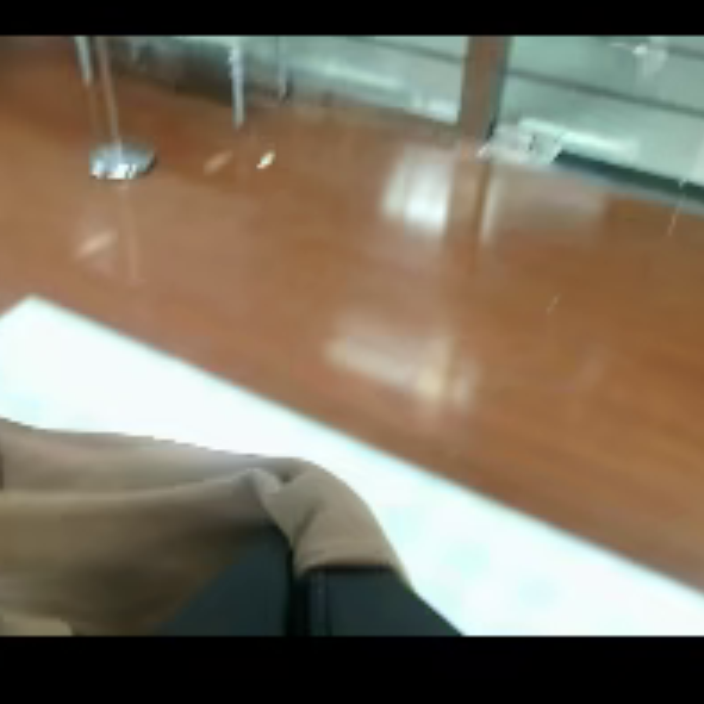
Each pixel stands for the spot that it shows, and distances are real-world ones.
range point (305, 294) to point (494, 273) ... 0.3 m.
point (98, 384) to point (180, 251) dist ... 0.4 m.
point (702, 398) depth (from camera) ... 1.1 m.
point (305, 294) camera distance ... 1.2 m.
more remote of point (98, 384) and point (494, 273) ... Point (494, 273).
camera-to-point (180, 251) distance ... 1.3 m.
